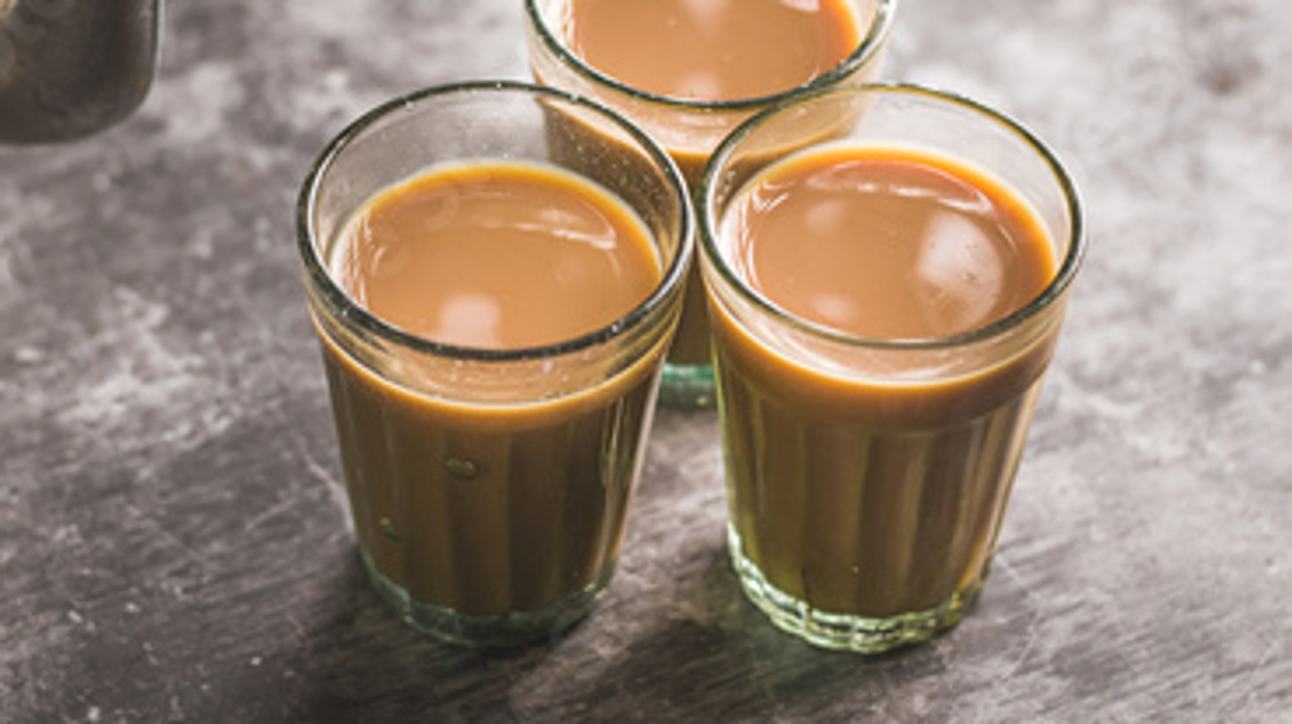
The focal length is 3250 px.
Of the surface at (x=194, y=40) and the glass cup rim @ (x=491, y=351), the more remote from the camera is the surface at (x=194, y=40).
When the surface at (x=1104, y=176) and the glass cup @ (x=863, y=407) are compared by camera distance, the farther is the surface at (x=1104, y=176).
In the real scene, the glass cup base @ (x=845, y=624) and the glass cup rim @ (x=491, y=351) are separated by 3.8 inches, point to point.
